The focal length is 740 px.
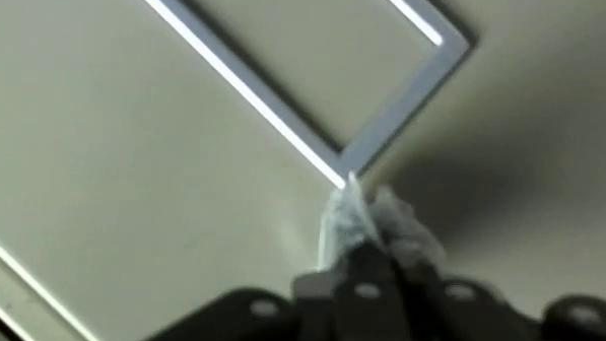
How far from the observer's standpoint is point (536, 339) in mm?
114

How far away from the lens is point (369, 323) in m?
0.118

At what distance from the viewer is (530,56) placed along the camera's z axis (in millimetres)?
198

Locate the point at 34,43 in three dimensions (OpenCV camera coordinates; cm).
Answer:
(-6.5, -3.1, 17.5)

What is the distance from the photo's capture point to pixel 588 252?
19.4 cm

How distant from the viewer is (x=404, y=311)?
124mm

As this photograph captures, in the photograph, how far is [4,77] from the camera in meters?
0.173

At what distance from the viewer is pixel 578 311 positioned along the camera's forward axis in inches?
4.91

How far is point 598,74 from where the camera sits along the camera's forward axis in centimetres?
20.0

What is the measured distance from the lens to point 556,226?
0.636 feet
